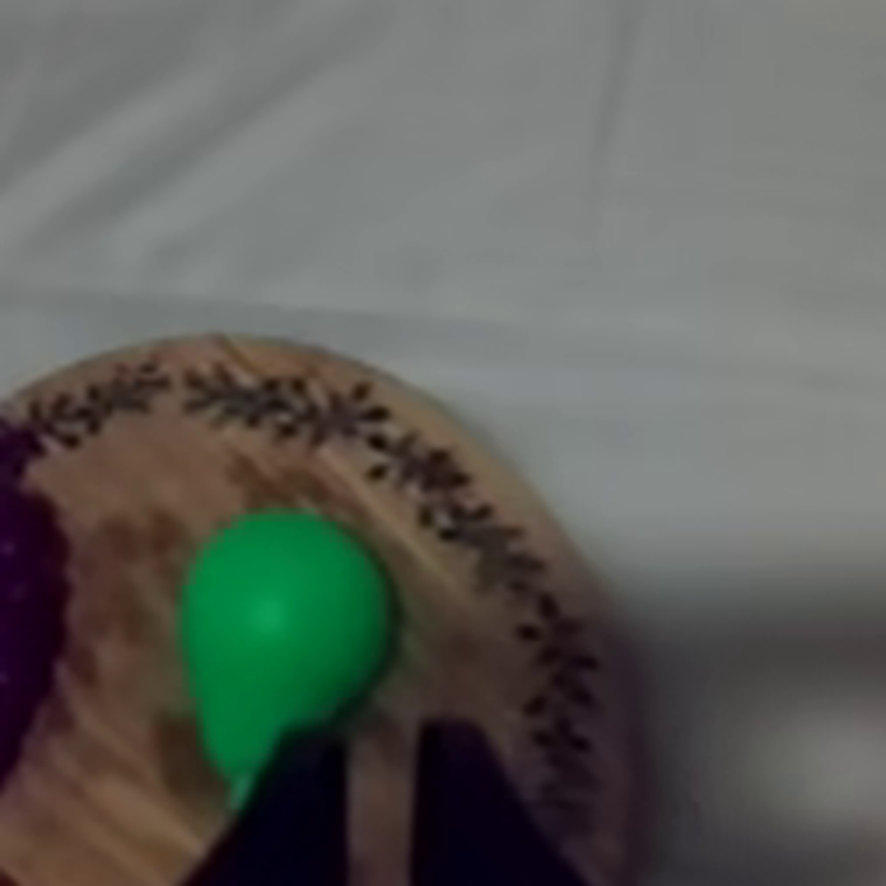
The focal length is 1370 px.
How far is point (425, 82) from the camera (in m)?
0.50
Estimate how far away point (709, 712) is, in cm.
40.2
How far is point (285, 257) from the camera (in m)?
0.49
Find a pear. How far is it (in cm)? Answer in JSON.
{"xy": [281, 625], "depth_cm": 38.9}
